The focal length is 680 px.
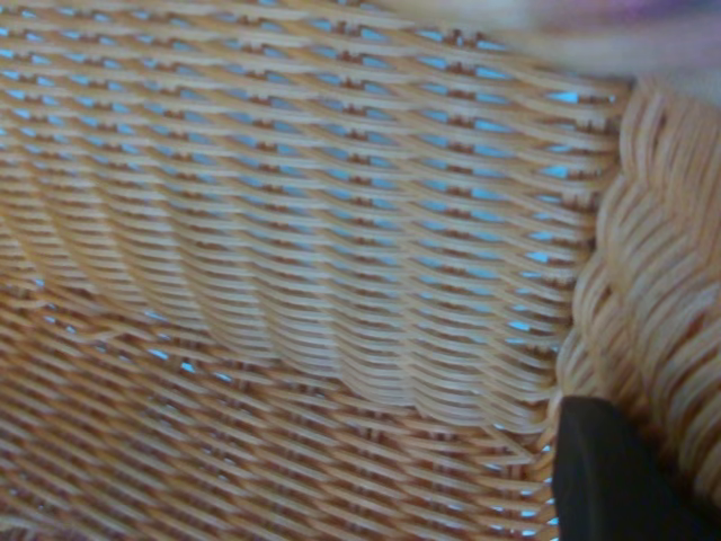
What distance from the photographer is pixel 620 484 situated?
0.311 feet

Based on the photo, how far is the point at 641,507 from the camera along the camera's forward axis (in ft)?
0.293

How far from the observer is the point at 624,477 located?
0.317 feet

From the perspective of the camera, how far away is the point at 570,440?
0.115 metres

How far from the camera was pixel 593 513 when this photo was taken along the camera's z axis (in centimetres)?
9.1

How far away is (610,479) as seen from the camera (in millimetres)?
96
